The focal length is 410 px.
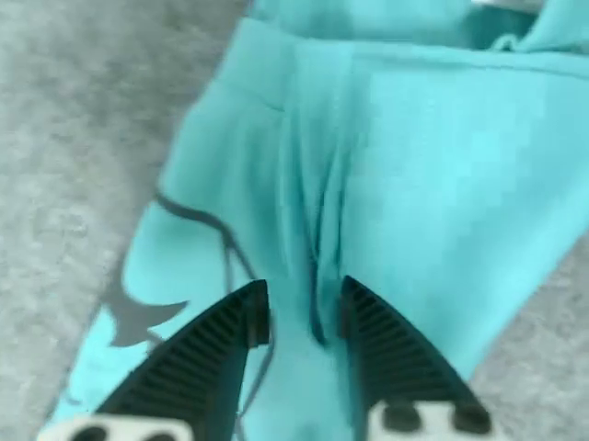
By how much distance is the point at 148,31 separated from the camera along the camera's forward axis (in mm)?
136

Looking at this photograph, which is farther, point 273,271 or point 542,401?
point 542,401

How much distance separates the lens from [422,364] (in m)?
0.092

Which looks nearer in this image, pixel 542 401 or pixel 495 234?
pixel 495 234

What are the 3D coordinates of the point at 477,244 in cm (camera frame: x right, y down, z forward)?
(5.3, 0.7, 12.0)

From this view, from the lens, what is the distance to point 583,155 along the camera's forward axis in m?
0.109

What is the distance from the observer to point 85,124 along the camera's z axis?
146 millimetres

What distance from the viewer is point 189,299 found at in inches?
5.47

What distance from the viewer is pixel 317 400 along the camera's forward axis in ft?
0.478

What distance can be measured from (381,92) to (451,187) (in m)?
0.033

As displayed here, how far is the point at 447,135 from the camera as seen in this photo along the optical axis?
113mm

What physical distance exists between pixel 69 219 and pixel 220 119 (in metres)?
0.076

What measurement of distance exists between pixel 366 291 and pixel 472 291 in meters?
0.032

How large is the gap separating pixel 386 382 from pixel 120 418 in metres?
0.052

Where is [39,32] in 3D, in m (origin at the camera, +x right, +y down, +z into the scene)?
(-0.085, -0.064, 0.140)

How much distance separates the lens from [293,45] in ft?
0.377

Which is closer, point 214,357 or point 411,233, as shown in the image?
point 214,357
